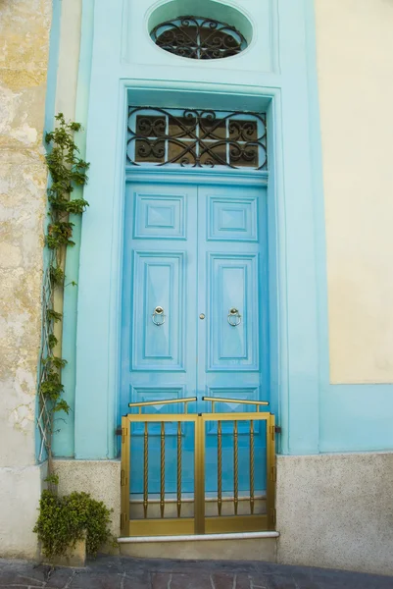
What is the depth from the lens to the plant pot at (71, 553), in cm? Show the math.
Opposite edges: (49, 562), (85, 536)
Actual size parallel to the image plane ≈ 30.3 cm
Apparent size = √((85 - 49)² + (562 - 536)²) = 44 px
Focal length ≈ 480 px
Distance from the camera = focal length · actual size / apparent size = 480 · 30.3 / 44 = 330.5 cm
